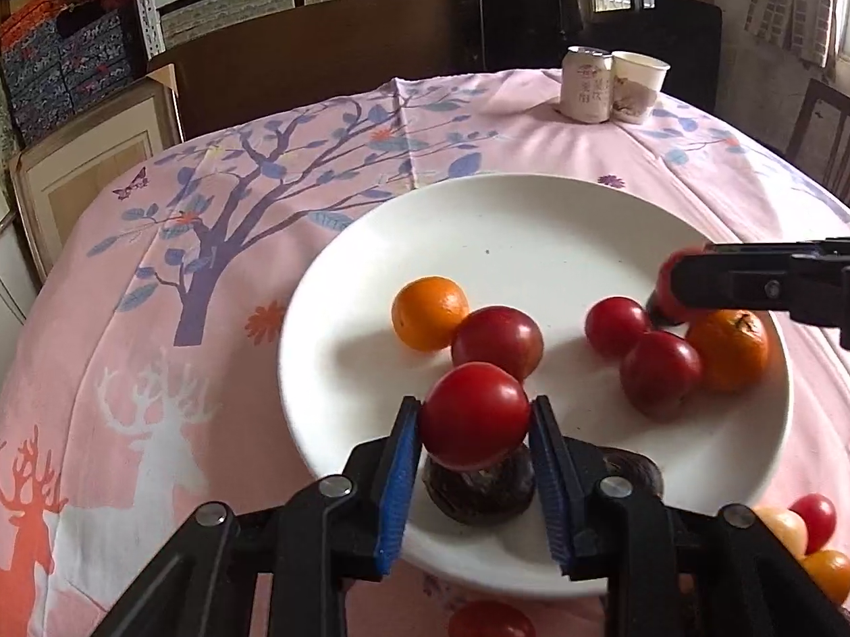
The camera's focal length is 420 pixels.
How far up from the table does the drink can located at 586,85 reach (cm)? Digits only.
8.3
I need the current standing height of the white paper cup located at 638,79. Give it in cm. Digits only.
8.1
